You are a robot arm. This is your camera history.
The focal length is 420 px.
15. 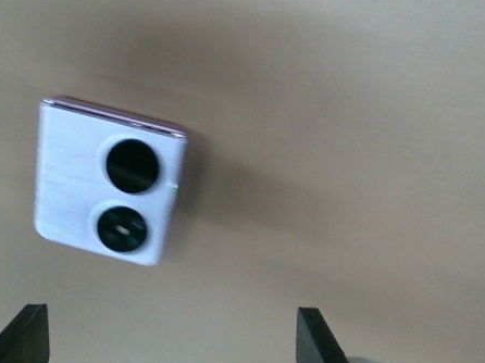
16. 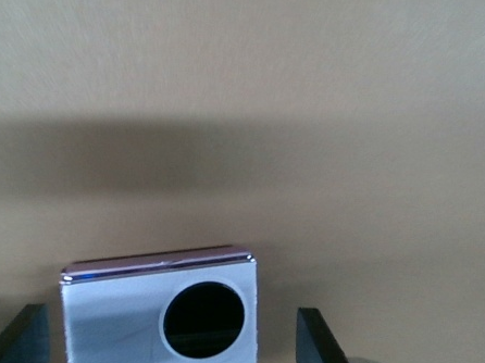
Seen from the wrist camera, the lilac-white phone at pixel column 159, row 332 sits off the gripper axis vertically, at 0.2 cm down.
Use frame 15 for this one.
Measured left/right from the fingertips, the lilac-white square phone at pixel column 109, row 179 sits 3.7 cm to the left.
